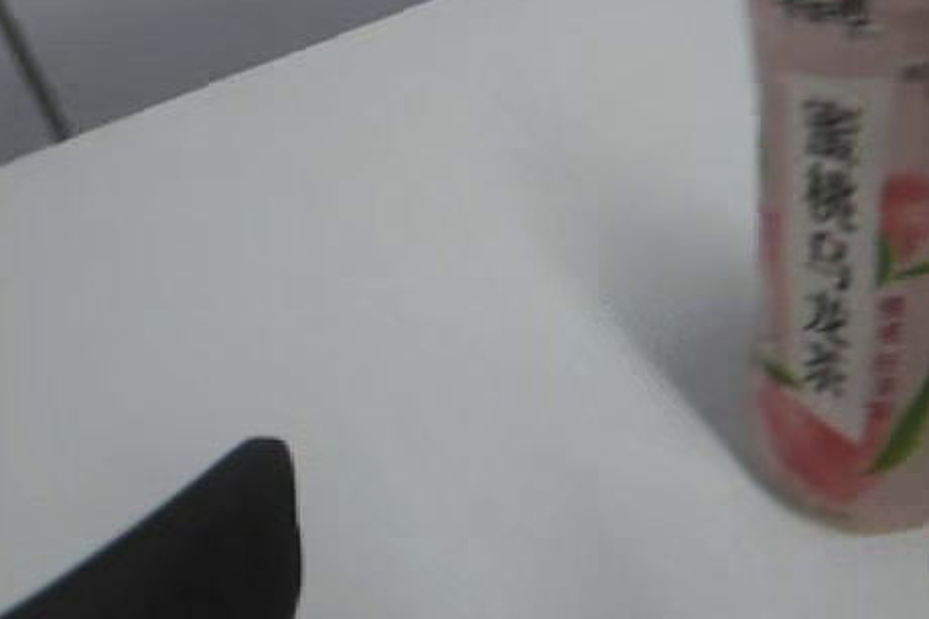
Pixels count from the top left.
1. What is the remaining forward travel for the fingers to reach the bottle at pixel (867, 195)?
Roughly 57mm ahead of the tips.
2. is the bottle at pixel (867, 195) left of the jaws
No
